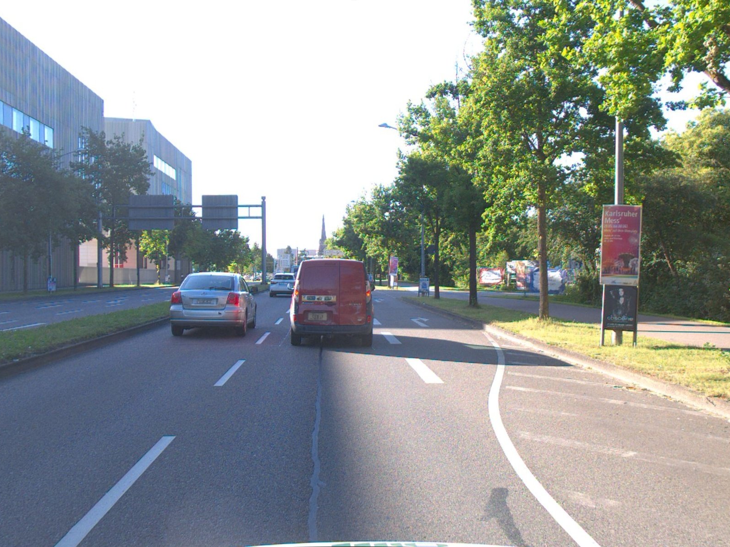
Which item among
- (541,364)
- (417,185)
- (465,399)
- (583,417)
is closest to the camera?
(583,417)

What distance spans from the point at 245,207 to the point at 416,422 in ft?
199

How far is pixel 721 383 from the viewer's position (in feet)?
31.5

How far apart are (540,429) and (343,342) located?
9.14m

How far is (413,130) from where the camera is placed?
30.0 meters

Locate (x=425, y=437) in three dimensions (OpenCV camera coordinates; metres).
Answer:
(0.56, 1.45, 6.85)

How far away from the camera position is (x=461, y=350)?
14841mm

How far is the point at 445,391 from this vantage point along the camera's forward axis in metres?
9.57

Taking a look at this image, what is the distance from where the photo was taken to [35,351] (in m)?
11.6

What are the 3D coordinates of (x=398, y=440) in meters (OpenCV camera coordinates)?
(0.30, 1.46, 6.77)

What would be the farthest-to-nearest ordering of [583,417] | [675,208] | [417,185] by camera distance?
1. [417,185]
2. [675,208]
3. [583,417]

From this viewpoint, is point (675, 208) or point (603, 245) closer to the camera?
point (603, 245)

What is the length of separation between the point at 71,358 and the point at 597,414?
8.75 meters

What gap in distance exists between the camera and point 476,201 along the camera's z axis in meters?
28.5

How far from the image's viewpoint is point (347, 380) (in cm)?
1042

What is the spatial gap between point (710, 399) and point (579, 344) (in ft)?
19.5

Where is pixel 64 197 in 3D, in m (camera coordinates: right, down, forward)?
(-19.53, -4.72, 47.43)

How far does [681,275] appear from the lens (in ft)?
93.7

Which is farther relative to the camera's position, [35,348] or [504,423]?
[35,348]

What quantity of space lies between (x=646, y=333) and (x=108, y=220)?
60.2 m

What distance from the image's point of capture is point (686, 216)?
2839 centimetres

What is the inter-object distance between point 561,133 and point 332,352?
9.59m

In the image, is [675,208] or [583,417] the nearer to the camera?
[583,417]
